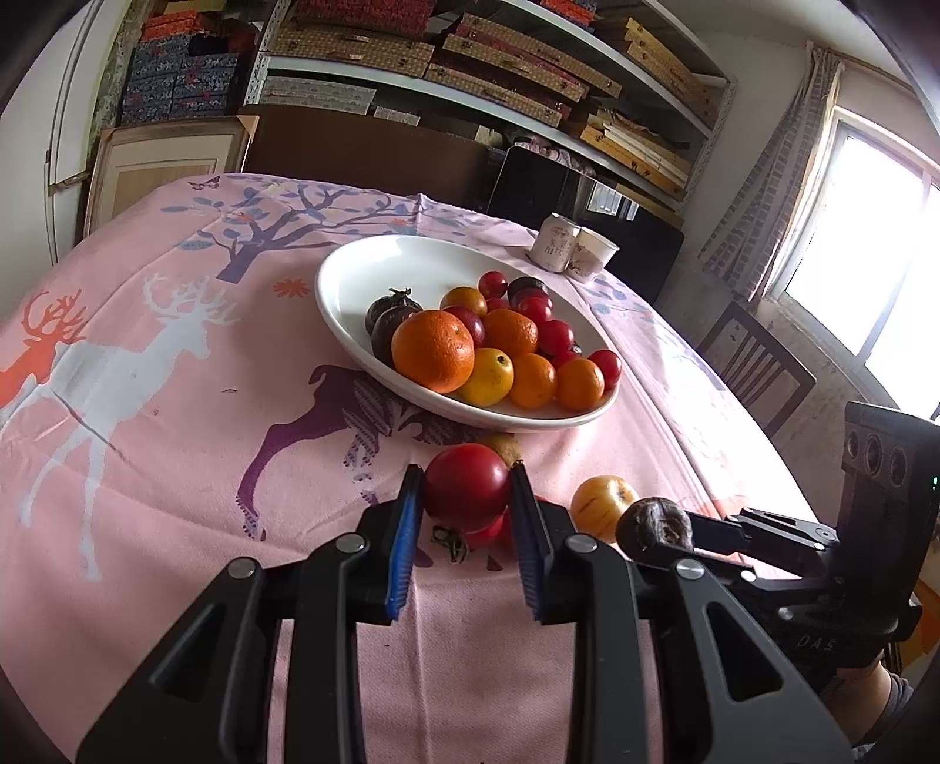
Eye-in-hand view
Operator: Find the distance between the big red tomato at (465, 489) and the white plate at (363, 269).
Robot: 24.6 centimetres
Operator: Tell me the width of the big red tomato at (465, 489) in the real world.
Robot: 2.8 centimetres
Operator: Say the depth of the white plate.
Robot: 29.5 centimetres
